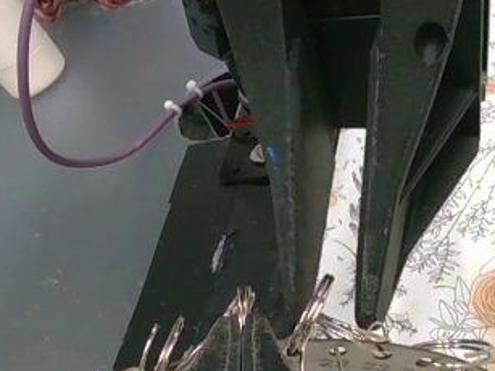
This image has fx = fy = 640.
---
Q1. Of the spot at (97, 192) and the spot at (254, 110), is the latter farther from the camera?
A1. no

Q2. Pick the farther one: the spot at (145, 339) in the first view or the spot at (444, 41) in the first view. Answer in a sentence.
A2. I think the spot at (145, 339) in the first view.

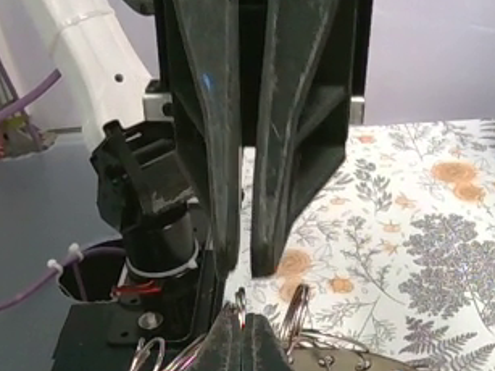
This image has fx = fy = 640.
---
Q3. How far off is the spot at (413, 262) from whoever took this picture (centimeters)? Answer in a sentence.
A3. The spot at (413, 262) sits about 54.8 cm away.

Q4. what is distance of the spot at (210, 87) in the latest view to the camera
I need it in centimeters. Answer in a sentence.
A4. The spot at (210, 87) in the latest view sits about 17.1 cm away.

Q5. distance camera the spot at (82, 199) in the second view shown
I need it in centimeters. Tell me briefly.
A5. Looks like 70.4 cm.

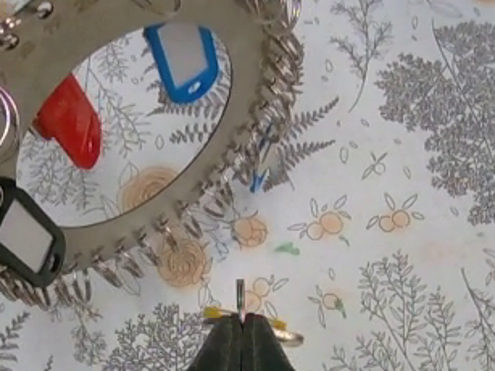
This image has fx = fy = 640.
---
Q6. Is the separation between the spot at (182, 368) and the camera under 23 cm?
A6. no

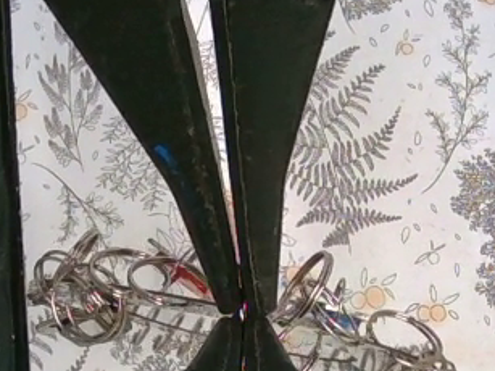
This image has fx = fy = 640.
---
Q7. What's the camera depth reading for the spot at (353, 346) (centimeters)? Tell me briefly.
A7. 34.8 cm, roughly.

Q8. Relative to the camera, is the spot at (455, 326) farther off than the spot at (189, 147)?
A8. yes

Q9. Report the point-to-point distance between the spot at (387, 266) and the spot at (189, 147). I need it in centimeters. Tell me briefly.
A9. About 27.3 cm apart.

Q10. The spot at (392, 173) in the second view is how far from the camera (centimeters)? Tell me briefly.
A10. 67.5 cm from the camera.

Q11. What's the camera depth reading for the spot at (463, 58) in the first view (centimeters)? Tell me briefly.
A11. Close to 19.1 cm.

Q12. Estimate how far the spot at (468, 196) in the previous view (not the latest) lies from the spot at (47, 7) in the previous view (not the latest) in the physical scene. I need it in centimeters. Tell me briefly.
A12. About 24.7 cm.

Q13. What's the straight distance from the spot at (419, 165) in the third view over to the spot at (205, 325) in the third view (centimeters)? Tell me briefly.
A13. 14.4 cm

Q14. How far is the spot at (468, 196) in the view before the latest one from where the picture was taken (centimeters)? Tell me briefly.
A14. Maybe 33.7 cm.

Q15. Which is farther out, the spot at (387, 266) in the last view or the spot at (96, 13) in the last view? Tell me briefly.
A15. Looks like the spot at (387, 266) in the last view.

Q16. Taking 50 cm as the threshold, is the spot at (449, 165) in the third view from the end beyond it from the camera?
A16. yes

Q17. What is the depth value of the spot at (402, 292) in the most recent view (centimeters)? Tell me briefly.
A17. About 35.7 cm from the camera.

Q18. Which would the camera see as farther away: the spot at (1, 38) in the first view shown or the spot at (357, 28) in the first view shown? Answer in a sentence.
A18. I think the spot at (1, 38) in the first view shown.

